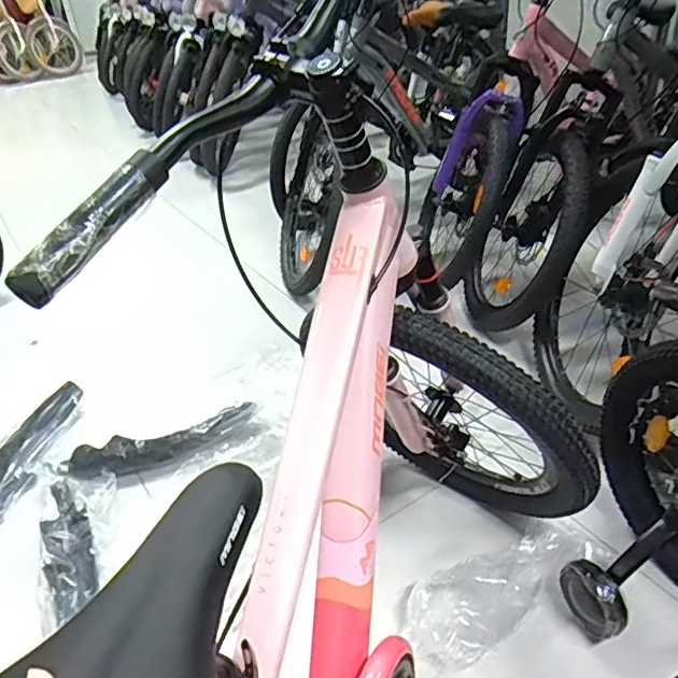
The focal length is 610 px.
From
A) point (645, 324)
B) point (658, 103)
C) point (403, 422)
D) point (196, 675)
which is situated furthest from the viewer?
point (658, 103)

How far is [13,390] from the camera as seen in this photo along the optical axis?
4.781 ft

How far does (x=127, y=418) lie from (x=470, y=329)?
0.843 m

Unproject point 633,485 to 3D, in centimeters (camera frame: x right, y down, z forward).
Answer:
(46.1, 23.0, 95.1)

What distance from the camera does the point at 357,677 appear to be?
0.571 metres

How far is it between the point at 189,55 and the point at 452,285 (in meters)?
1.494

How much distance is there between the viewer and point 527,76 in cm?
146.0

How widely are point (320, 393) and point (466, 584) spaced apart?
1.851 ft

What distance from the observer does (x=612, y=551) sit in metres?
0.947

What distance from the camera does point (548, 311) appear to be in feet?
4.117

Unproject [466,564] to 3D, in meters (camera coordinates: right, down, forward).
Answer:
(0.198, 0.350, 0.942)

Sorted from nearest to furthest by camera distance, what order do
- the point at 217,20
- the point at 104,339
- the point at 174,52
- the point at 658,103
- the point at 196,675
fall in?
the point at 196,675 < the point at 658,103 < the point at 104,339 < the point at 217,20 < the point at 174,52

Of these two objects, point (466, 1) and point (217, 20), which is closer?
point (466, 1)

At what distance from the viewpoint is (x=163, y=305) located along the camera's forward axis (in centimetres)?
164.9

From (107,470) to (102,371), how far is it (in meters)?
0.389

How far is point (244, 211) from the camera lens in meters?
2.013

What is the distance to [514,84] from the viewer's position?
1.632 meters

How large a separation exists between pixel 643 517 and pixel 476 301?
2.265 ft

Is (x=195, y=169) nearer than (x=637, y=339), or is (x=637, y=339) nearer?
(x=637, y=339)

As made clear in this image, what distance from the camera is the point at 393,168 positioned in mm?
1860

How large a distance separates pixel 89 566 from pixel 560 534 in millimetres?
774

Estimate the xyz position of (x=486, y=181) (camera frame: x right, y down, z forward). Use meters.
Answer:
(0.335, -0.357, 1.377)
